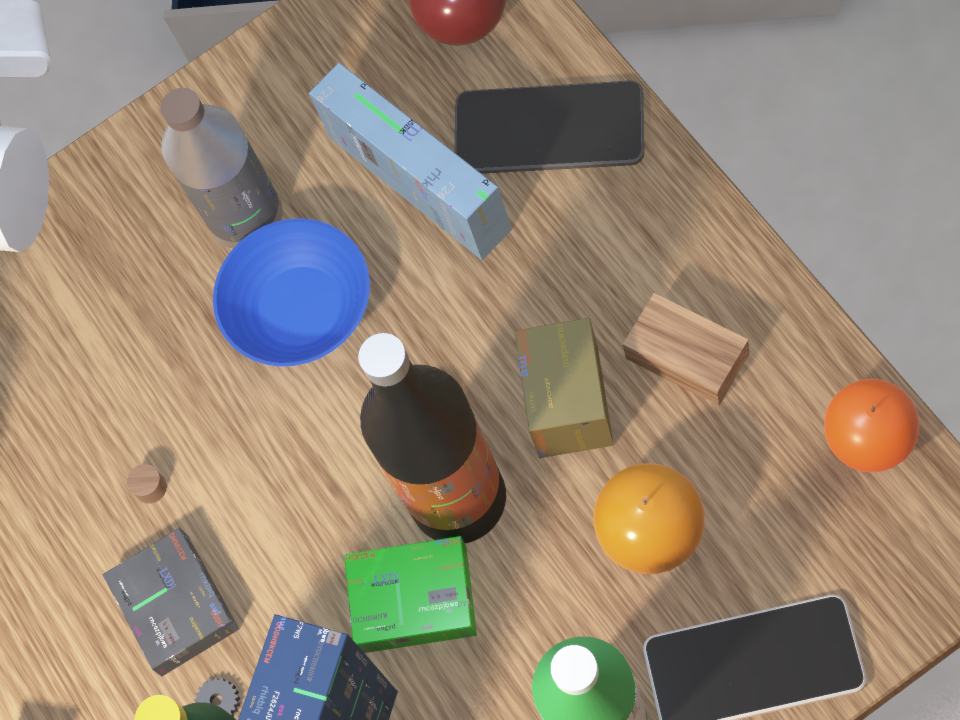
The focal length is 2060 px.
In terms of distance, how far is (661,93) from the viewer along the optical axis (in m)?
2.700

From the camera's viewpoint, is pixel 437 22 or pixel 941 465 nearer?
pixel 941 465

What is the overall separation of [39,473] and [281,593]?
0.229 metres

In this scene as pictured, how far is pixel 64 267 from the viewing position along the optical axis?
171.3 centimetres

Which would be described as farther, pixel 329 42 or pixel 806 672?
pixel 329 42

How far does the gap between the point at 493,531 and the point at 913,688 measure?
0.968 metres

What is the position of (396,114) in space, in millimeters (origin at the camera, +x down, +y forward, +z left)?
(-194, 1626, 66)

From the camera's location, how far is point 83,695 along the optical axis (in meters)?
1.575

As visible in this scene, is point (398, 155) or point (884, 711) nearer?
point (398, 155)

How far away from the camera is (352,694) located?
141.8 cm

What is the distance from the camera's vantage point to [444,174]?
5.250 feet

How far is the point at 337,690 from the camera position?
138.0 centimetres

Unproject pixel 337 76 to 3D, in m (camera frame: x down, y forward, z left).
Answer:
(-0.227, 1.647, 0.114)

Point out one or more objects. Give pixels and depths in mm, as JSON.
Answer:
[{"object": "block", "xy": [686, 349], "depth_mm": 1570}, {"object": "box", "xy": [411, 161], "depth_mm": 1609}]

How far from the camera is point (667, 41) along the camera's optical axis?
107.36 inches

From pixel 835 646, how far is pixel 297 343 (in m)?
0.487

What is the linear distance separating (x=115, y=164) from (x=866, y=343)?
64.5 centimetres

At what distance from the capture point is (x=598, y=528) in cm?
150.5
